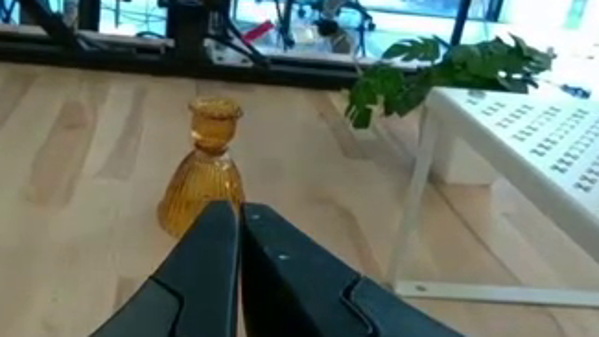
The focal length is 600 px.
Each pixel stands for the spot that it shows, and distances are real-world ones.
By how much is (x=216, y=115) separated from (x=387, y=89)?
0.706 feet

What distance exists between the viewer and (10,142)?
0.507 metres

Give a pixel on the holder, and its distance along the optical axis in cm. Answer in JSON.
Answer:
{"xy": [205, 174], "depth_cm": 42.4}

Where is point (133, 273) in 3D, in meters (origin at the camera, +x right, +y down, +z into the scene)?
(-0.106, 0.068, 0.378)

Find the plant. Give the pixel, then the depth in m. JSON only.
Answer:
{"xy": [458, 70], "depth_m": 0.525}

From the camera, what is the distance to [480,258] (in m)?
0.477

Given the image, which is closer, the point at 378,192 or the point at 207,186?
the point at 207,186

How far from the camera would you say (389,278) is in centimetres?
42.9

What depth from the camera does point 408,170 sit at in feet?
1.972

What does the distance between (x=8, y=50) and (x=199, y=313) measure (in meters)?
0.734

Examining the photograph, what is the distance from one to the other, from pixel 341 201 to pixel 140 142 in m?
0.194

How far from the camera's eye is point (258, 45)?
81.6cm

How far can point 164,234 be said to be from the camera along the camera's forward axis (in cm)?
42.4

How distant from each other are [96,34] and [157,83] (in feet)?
0.404

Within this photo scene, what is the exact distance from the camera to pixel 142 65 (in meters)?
0.728

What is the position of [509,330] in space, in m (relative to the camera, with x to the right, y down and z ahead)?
(0.127, 0.099, 0.405)

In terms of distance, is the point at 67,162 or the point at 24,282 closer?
the point at 24,282

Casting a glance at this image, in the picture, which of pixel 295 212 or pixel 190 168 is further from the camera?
pixel 295 212

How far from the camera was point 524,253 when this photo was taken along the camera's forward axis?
498 mm
